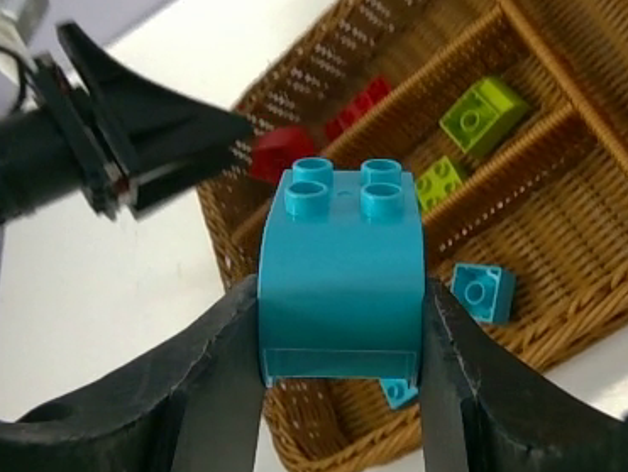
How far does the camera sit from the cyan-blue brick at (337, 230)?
~5.4 in
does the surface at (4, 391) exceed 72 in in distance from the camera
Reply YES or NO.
NO
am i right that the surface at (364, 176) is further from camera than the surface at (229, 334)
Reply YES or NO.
YES
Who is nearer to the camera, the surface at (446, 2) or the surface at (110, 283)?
the surface at (446, 2)
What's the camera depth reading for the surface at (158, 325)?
~25.0 in
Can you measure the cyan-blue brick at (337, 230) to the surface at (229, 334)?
~1.5 in
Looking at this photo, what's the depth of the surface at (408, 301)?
~5.0 in
